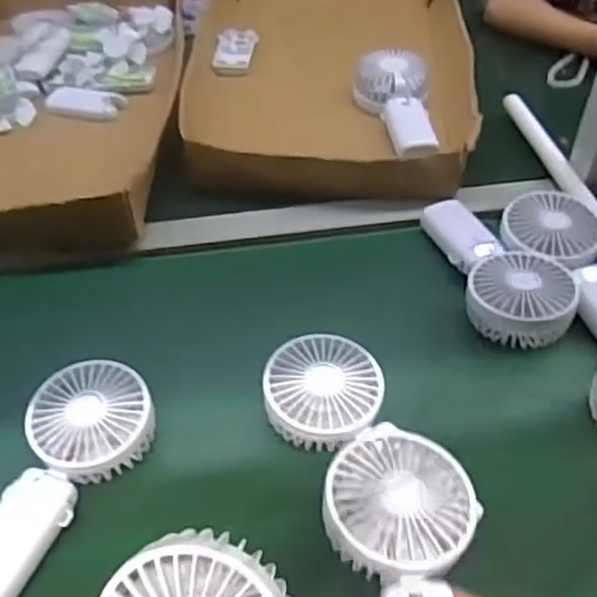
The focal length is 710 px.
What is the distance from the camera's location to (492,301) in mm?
582

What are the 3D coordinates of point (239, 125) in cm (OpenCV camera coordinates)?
(-6.4, -18.6, 76.9)

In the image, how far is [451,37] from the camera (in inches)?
37.65

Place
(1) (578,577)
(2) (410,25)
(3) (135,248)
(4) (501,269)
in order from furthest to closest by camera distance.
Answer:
1. (2) (410,25)
2. (3) (135,248)
3. (4) (501,269)
4. (1) (578,577)

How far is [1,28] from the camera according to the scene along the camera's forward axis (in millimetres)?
957

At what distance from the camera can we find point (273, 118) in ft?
2.58

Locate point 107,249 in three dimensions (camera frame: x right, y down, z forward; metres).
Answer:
(-0.184, -0.047, 0.678)

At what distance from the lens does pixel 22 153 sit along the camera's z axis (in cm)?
77.2

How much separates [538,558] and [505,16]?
69.4 cm

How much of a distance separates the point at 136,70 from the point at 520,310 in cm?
55.0

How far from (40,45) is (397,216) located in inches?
19.69

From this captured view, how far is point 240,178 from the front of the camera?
0.72m

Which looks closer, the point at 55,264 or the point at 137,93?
the point at 55,264

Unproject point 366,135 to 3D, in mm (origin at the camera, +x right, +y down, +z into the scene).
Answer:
(71, -174, 763)

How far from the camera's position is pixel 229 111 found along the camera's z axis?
2.597 ft

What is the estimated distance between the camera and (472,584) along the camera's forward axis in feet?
1.92

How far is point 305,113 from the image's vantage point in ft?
2.63

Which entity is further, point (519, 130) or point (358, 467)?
point (519, 130)

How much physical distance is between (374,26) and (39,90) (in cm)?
45.6

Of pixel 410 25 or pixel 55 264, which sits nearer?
pixel 55 264

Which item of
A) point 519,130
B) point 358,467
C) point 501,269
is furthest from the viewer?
point 519,130

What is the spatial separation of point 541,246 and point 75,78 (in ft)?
1.89

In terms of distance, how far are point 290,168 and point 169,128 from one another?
0.409 feet
